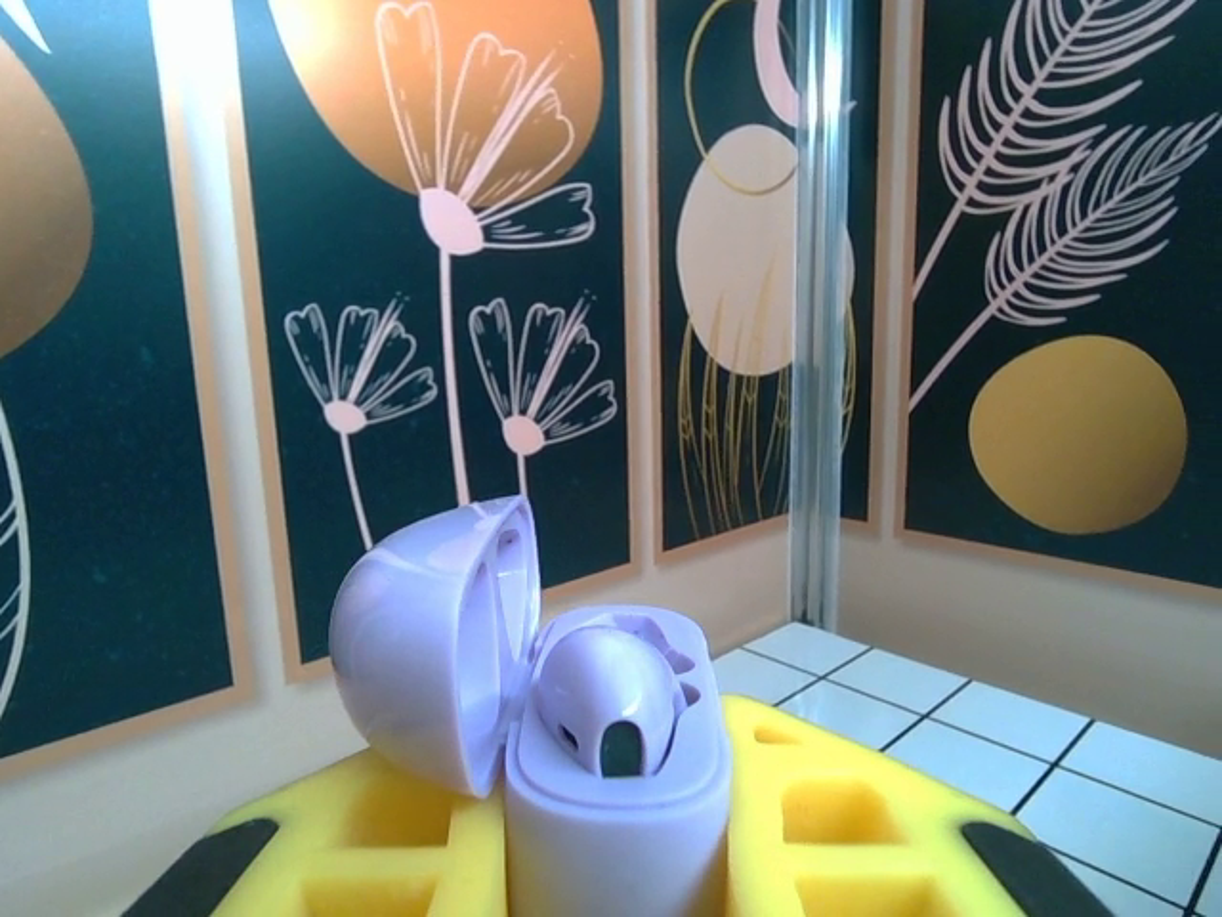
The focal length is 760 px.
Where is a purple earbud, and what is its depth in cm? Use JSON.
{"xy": [608, 696], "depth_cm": 6.5}
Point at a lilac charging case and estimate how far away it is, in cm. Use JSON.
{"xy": [440, 648], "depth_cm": 6.1}
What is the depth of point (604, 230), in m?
0.640
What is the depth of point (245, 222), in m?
0.454
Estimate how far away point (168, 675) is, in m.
0.455
